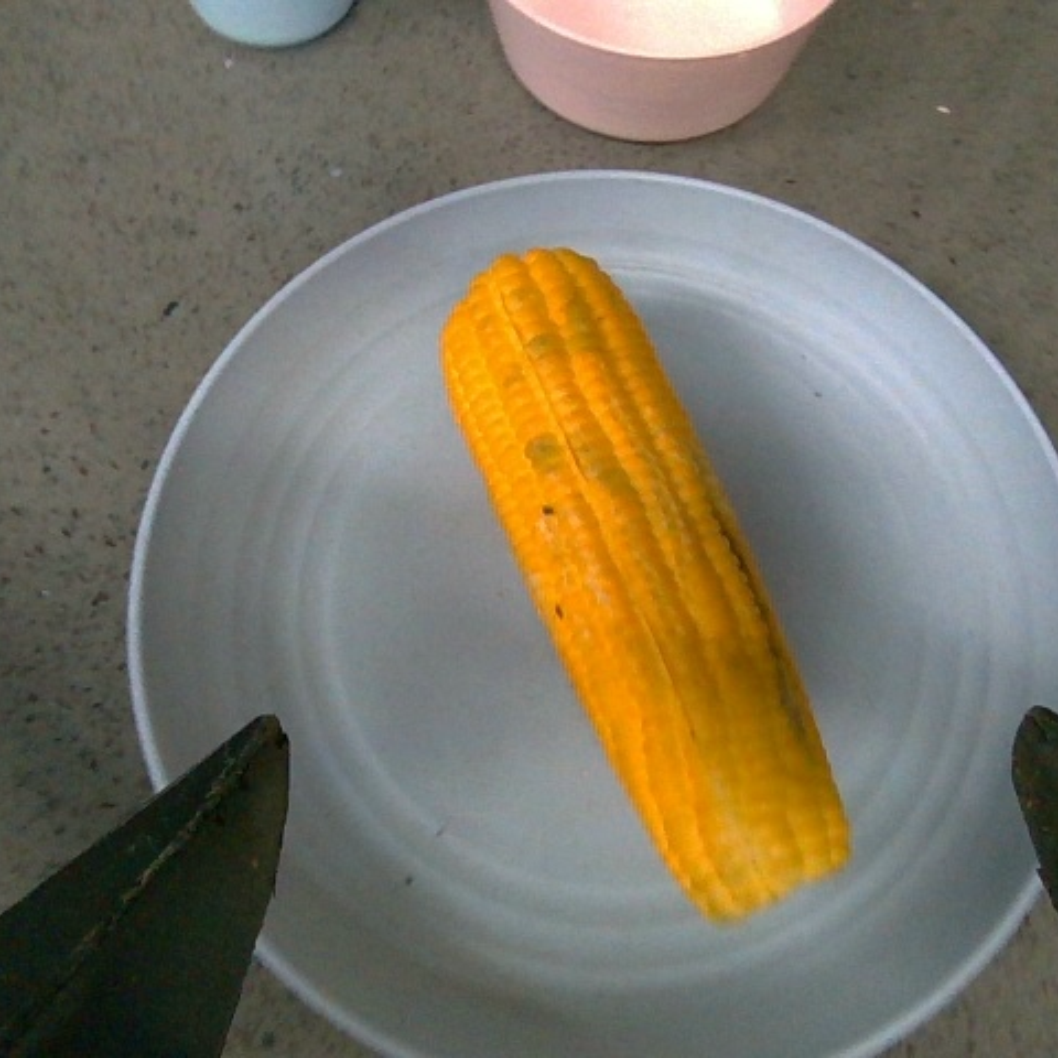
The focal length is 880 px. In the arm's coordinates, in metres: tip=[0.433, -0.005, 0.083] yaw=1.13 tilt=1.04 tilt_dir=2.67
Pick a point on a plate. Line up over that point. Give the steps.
Plate: pixel (333, 620)
Spot straight below the gripper: (574, 881)
Offset right in the image ≈ -0.061 m
Offset up in the image ≈ 0.059 m
Image right, in the arm's axes = (cos(yaw), sin(yaw)) = (cos(1.13), sin(1.13)) = (0.427, 0.904)
Image up, in the arm's axes = (-sin(yaw), cos(yaw)) = (-0.904, 0.427)
Move = offset right × image right + offset up × image up = -0.061 × (0.427, 0.904) + 0.059 × (-0.904, 0.427) = (-0.079, -0.030) m
Goal = tip + move = (0.433, -0.005) + (-0.079, -0.030) = (0.354, -0.035) m
Length of the move = √((-0.079)² + (-0.030)²) = 0.085 m
Already lined up (within 0.02 m)? 0.085 ≥ 0.02, so no
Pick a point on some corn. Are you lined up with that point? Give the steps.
Corn: pixel (629, 565)
Spot straight below the gripper: (574, 881)
Offset right in the image ≈ 0.007 m
Offset up in the image ≈ 0.054 m
Image right, in the arm's axes = (cos(yaw), sin(yaw)) = (cos(1.13), sin(1.13)) = (0.427, 0.904)
Image up, in the arm's axes = (-sin(yaw), cos(yaw)) = (-0.904, 0.427)
Move = offset right × image right + offset up × image up = 0.007 × (0.427, 0.904) + 0.054 × (-0.904, 0.427) = (-0.046, 0.029) m
Goal = tip + move = (0.433, -0.005) + (-0.046, 0.029) = (0.387, 0.024) m
Length of the move = √((-0.046)² + 0.029²) = 0.054 m
Lined up (within 0.02 m)? 0.054 ≥ 0.02, so no
